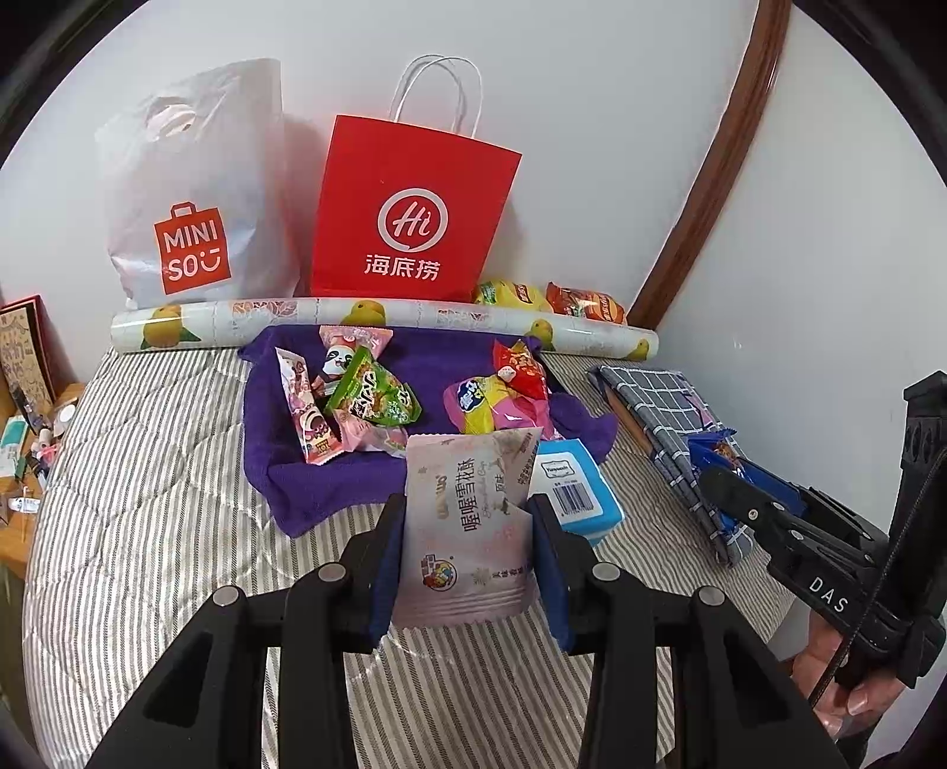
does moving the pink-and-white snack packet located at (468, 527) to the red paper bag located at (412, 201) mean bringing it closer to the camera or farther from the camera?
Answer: farther
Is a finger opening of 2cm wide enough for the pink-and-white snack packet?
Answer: no
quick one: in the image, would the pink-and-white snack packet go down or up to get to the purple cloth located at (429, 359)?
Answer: up
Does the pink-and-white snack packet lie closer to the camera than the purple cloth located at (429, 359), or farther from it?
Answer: closer
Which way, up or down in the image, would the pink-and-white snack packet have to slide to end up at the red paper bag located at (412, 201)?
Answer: up
